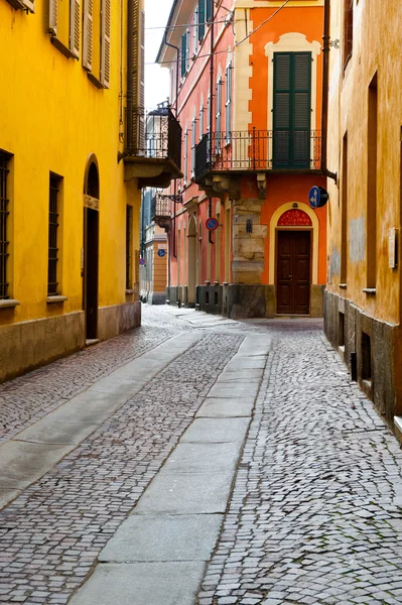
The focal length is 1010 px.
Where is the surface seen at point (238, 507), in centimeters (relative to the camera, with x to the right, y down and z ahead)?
(21, 118, 581)

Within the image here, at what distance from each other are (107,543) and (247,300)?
22710 mm

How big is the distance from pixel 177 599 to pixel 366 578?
82 centimetres

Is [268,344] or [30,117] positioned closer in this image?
[30,117]

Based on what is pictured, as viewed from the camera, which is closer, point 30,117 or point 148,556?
point 148,556

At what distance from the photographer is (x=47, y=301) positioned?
45.0ft

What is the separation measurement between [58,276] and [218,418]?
6.40 metres

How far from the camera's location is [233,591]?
4.26 meters

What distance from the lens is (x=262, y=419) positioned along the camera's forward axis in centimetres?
898

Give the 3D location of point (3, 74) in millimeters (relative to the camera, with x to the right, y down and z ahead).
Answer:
(-2226, -2572, 11406)

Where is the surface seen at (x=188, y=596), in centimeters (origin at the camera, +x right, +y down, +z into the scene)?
(-5, 122, 420)

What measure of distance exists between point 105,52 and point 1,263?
7.34m

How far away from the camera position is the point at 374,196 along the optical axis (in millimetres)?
10805

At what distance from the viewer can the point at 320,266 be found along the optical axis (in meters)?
27.8

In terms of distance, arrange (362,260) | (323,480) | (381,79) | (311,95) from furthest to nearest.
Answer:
(311,95)
(362,260)
(381,79)
(323,480)

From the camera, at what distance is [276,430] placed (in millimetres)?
8430

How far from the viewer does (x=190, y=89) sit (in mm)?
40281

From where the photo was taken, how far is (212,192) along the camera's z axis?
1191 inches

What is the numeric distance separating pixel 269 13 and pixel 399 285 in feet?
69.6

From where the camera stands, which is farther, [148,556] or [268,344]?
[268,344]

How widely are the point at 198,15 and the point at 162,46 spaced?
1002 cm

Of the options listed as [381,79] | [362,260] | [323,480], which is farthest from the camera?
[362,260]

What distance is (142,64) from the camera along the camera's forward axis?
22500 millimetres
